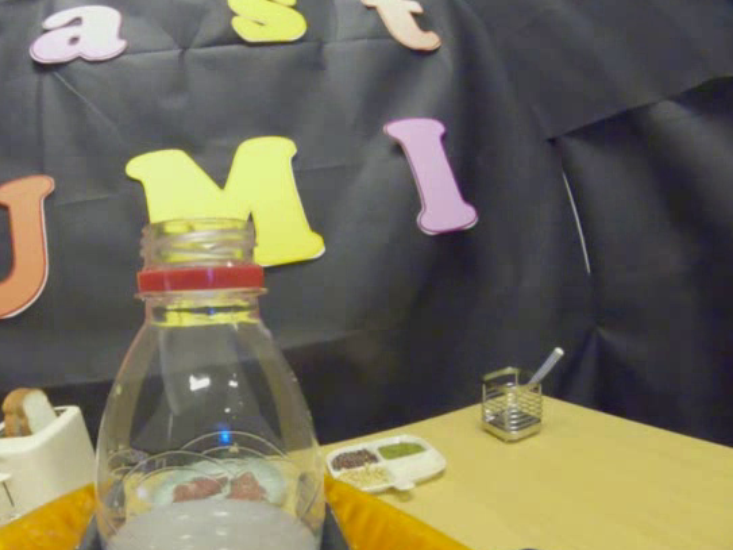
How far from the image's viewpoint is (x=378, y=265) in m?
0.88

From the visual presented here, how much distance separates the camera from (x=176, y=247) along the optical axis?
92 millimetres

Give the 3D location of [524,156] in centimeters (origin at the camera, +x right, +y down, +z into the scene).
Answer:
(44.9, -35.8, 110.3)

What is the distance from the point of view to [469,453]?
0.63 metres

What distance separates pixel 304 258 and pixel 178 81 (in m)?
0.52

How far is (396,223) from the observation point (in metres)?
0.91

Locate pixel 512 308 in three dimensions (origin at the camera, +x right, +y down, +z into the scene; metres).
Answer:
(0.353, 0.080, 1.013)

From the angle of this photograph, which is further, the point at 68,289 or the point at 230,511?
the point at 68,289

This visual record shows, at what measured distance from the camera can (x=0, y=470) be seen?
13.13 inches

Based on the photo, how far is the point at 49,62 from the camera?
69.9cm

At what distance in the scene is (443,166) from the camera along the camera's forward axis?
0.99 m

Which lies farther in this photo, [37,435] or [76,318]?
[76,318]

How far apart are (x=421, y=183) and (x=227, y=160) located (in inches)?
16.45

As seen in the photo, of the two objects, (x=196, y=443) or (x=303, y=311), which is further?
(x=303, y=311)

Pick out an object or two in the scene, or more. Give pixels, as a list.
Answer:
- red ring [203,279]

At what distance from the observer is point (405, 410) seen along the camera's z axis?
0.87 metres

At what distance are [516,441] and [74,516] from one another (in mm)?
685

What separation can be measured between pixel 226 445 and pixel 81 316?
73.1 cm
